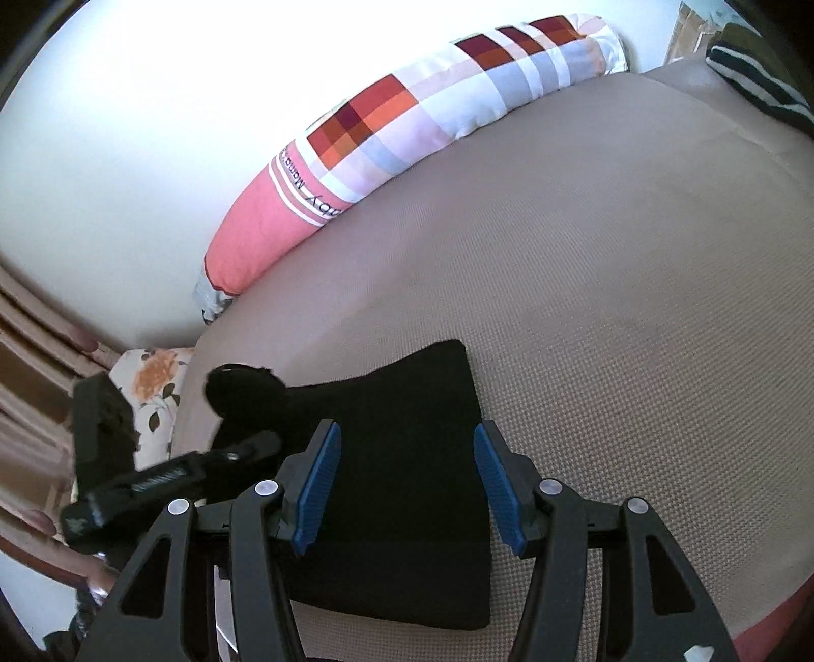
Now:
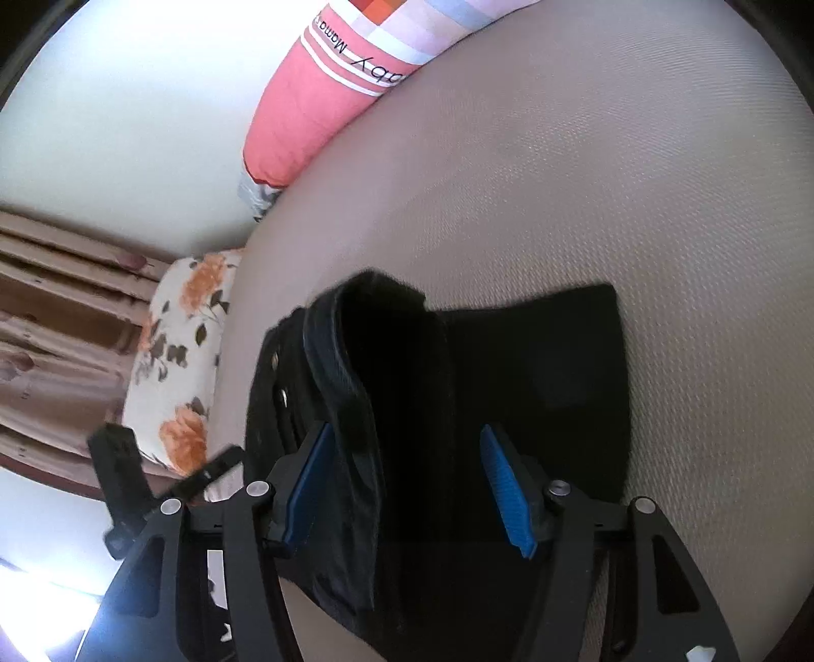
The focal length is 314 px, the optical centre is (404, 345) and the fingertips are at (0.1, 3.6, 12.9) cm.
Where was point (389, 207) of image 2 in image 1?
[332, 315]
